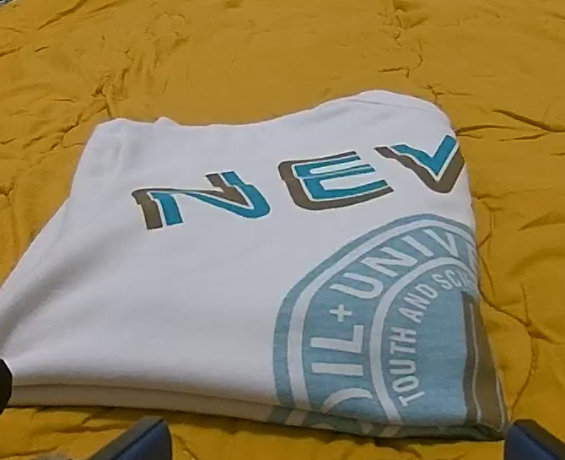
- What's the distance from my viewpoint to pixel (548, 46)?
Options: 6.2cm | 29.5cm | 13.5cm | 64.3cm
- 64.3cm
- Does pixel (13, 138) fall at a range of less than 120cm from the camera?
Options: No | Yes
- Yes
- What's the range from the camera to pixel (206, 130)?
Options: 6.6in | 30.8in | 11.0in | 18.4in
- 18.4in
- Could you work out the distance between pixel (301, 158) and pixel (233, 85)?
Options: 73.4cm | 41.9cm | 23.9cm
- 23.9cm
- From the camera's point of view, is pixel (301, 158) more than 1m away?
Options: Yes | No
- No
